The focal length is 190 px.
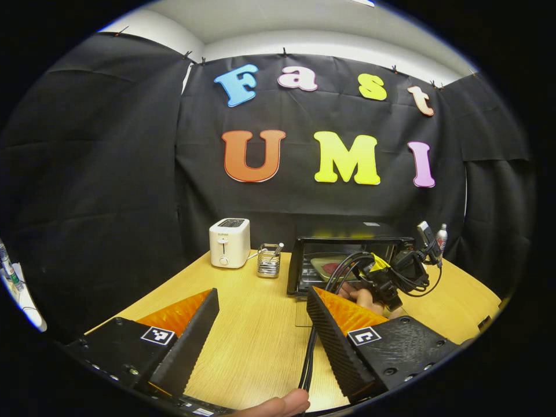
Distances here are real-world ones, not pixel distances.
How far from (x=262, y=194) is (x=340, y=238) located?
539 millimetres

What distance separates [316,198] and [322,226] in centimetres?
35.1

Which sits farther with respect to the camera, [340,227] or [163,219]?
[163,219]

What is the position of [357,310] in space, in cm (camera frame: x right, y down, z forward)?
(5.3, 7.5, 9.6)

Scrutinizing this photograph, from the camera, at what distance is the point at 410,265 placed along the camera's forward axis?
0.817 ft

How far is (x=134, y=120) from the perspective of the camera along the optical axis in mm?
543

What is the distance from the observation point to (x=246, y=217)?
35.22 inches

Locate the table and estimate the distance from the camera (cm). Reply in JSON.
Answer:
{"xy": [252, 347], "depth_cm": 25.7}

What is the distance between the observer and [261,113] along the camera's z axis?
2.812 feet

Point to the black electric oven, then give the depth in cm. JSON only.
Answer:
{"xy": [344, 237], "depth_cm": 42.9}

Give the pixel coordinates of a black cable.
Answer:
(307,359)

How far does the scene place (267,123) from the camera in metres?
0.86

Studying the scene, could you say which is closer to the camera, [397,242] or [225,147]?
[397,242]

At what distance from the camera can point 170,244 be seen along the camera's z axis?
0.82 metres

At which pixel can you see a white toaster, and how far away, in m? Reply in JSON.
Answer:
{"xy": [229, 242], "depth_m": 0.591}

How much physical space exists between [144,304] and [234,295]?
255 millimetres

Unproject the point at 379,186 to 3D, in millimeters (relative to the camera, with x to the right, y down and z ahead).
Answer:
(514, -130, 837)

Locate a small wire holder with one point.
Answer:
(269,260)

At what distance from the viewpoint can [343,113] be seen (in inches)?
33.47

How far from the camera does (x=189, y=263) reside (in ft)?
3.03

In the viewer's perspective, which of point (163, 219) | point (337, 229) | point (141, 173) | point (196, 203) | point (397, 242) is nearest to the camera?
point (397, 242)

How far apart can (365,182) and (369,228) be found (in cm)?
42.6
